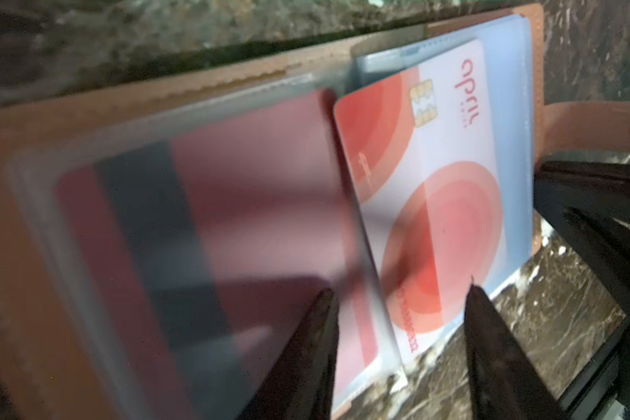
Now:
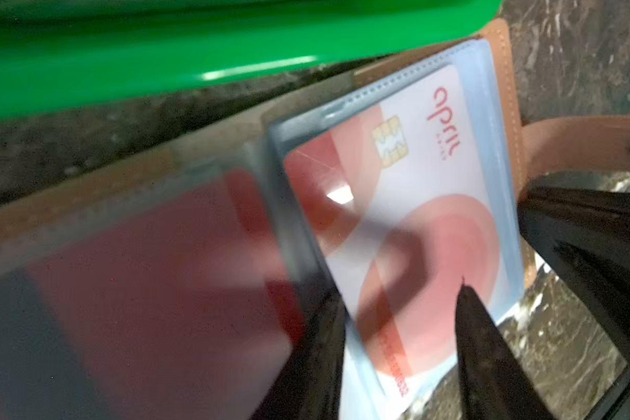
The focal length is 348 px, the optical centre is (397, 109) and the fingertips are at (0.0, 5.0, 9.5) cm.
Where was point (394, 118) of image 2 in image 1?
[428, 81]
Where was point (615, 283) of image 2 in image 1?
[614, 245]
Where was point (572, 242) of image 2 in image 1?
[581, 207]
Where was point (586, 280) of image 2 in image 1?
[590, 241]
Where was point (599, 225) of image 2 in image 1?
[608, 190]
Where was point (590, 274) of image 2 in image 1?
[594, 236]
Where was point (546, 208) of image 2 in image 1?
[559, 178]
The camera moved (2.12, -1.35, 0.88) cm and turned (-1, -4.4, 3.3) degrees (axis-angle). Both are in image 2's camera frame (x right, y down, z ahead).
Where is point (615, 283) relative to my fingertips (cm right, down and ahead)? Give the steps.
Same point in image 1: (614, 245)
Lens distortion: small
Without the rotation = (614, 245) rotated by (1, 4.4, -3.3) degrees = (659, 231)
Parallax in y = 231 - 283 = -52 px
Pixels from centre = 231 - 109 = 122 px
Depth = (focal length * move down - pixels from centre * move ahead) / parallax = (348 * (-1.35) - 122 * 0.88) / (-52) = (-469.8 - 107.36) / (-52) = -577.16 / (-52) = 11.1 cm
Right of the camera: about 7.0 cm
Down from the camera: about 5.2 cm
From the fingertips = (right, down, depth) - fingertips = (7.0, 5.2, 11.1) - (0.0, 5.0, 9.5) = (7.0, 0.2, 1.6) cm
If I closed now, would that point be between the fingertips? no
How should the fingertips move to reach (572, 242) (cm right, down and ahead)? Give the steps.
Same point in image 1: (581, 207)
Lens distortion: small
Without the rotation = (581, 207) rotated by (1, 4.4, -3.3) degrees = (621, 193)
Parallax in x = 621 - 572 = 49 px
Pixels from centre = 621 - 397 = 224 px
Depth = (focal length * move right - pixels from centre * move ahead) / parallax = (348 * 2.12 - 224 * 0.88) / 49 = (737.76 - 197.12) / 49 = 540.64 / 49 = 11.0 cm
Right of the camera: about 5.5 cm
Down from the camera: about 3.9 cm
From the fingertips = (right, down, depth) - fingertips = (5.5, 3.9, 11.0) - (0.0, 5.0, 9.5) = (5.5, -1.1, 1.5) cm
If I closed now, would that point be between the fingertips? no
